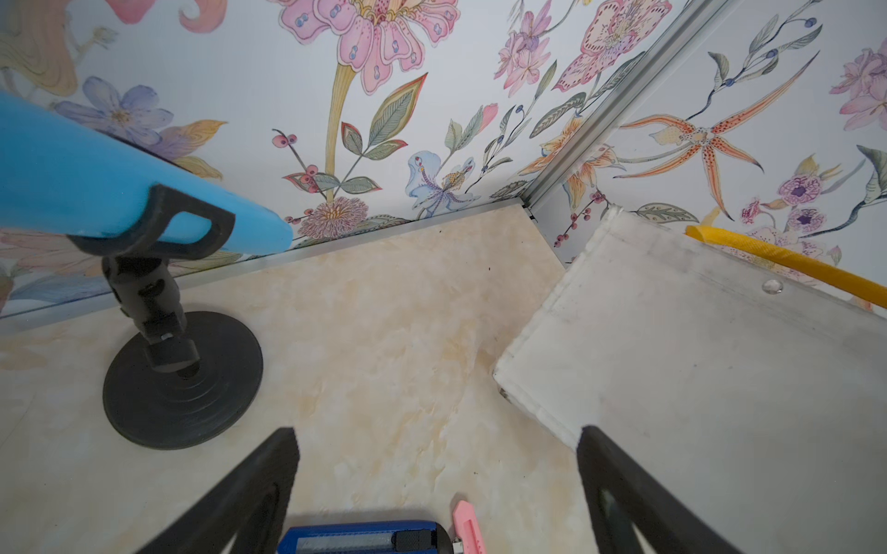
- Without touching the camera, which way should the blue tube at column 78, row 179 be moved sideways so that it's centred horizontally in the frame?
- Right
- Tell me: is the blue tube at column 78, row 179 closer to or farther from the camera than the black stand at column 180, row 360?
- Closer
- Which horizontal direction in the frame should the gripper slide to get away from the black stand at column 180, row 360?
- Right
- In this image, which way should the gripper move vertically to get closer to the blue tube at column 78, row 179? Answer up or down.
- Up
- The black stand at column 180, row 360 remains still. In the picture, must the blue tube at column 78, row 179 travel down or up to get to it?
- Down
